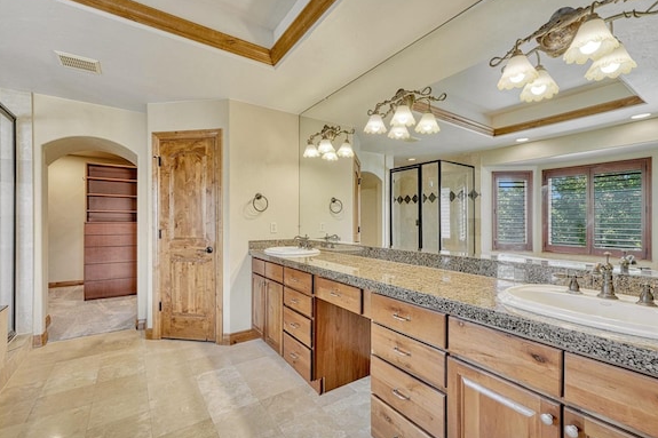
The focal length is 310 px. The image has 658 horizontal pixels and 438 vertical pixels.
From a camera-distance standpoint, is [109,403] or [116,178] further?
[116,178]

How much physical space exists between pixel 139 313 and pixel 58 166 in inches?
144

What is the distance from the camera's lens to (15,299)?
293cm

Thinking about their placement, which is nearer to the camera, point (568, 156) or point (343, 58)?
point (568, 156)

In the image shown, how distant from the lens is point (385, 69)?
226 cm

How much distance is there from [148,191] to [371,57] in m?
2.53

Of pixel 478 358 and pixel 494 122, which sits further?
pixel 494 122

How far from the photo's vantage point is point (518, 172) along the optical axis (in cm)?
166

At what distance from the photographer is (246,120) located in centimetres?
309

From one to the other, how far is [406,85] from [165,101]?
2.33m

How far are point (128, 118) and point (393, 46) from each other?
2.88 metres

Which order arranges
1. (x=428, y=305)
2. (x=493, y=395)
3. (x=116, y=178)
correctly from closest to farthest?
(x=493, y=395), (x=428, y=305), (x=116, y=178)

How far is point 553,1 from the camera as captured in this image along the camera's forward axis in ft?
4.66

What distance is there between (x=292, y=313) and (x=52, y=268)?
5239 mm

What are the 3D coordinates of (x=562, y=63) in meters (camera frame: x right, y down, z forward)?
(1.11, -0.74, 1.40)

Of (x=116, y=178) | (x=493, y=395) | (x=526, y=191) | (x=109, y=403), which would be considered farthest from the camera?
(x=116, y=178)

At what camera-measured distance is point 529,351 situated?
97 centimetres

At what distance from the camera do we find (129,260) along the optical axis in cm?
493

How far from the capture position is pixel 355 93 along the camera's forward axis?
2611 mm

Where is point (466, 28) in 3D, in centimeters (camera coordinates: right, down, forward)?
(79, -109, 170)

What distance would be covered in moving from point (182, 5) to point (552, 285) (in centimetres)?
264

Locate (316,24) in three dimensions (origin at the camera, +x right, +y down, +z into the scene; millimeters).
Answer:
(-70, -1138, 1777)

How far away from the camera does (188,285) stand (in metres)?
3.12
